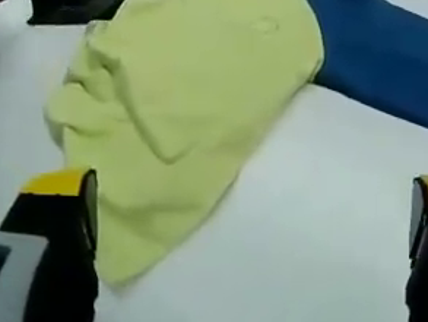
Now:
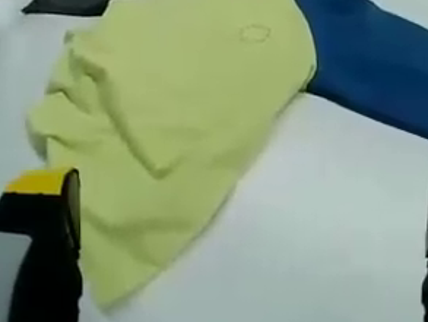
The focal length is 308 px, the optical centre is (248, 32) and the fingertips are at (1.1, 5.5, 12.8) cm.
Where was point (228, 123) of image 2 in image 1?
[236, 112]
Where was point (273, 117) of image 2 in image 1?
[280, 107]
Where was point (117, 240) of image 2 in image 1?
[128, 222]
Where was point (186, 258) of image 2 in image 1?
[193, 239]
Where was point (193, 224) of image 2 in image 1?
[200, 207]
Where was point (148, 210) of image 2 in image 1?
[157, 194]
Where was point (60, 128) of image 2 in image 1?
[76, 117]
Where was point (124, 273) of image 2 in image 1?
[134, 254]
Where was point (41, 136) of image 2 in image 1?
[58, 125]
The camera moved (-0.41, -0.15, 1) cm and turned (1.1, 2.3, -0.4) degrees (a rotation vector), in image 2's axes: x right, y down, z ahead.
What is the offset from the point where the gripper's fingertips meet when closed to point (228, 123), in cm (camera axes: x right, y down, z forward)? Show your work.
Match in image 1: (236, 112)
Lens distortion: small
Corrected for the turn = (236, 112) rotated by (-1.1, -2.3, 0.4) degrees = (223, 118)
Disparity in x = 223 - 228 = -5 px, too small to triangulate
Estimated depth ≈ 22.5 cm
Right of the camera ≈ -1.5 cm
Down from the camera ≈ 6.9 cm
Offset = (right, down, depth) - fingertips = (-1.5, 6.9, 22.5) - (1.1, 5.5, 12.8) = (-2.6, 1.4, 9.7) cm
Is that point where the fingertips would close? no
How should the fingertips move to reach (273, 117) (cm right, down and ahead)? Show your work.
Match in image 1: (280, 107)
Lens distortion: small
Corrected for the turn = (280, 107) rotated by (-1.1, -2.3, 0.4) degrees = (267, 113)
Disparity in x = 267 - 273 = -6 px, too small to triangulate
Estimated depth ≈ 22.8 cm
Right of the camera ≈ 1.9 cm
Down from the camera ≈ 6.5 cm
Offset = (right, down, depth) - fingertips = (1.9, 6.5, 22.8) - (1.1, 5.5, 12.8) = (0.8, 1.0, 10.0) cm
Is that point where the fingertips would close? no
